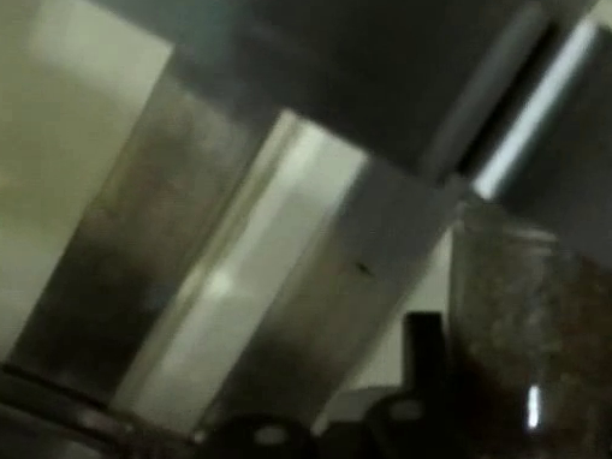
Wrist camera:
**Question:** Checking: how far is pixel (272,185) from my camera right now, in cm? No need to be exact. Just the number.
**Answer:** 19

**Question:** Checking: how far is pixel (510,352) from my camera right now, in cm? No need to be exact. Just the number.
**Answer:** 14

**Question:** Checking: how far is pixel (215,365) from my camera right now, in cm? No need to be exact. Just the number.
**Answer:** 21

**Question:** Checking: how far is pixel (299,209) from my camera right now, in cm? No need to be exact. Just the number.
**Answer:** 19

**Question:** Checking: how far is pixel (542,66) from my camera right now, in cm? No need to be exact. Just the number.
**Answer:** 10

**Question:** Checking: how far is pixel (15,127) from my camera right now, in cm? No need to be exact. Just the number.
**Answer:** 18

